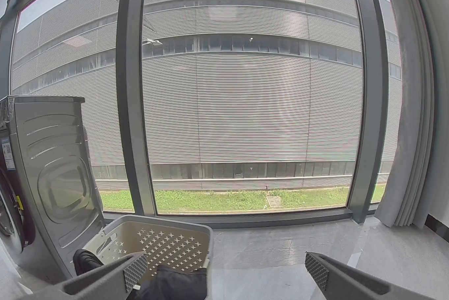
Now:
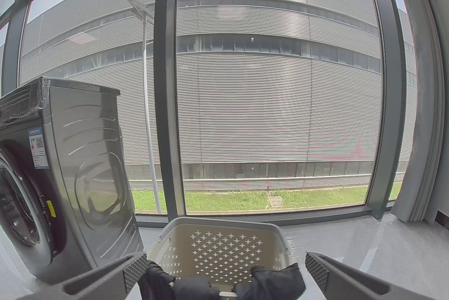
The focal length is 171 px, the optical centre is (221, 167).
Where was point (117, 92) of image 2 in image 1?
[81, 100]
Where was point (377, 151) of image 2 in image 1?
[358, 151]
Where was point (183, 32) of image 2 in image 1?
[148, 37]
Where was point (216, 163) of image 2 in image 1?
[182, 164]
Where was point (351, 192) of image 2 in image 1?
[330, 194]
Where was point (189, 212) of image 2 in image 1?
[160, 212]
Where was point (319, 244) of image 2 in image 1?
[286, 248]
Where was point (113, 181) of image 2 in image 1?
[79, 180]
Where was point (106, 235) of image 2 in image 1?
[69, 228]
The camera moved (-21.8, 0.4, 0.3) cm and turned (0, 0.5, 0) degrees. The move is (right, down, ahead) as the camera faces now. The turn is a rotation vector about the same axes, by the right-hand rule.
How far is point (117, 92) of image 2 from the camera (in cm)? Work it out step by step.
Match in image 1: (81, 100)
Lens distortion: too large to triangulate
Depth ≈ 63.3 cm
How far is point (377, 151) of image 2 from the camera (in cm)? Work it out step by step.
Match in image 1: (358, 151)
Lens distortion: too large to triangulate
Depth ≈ 101.1 cm
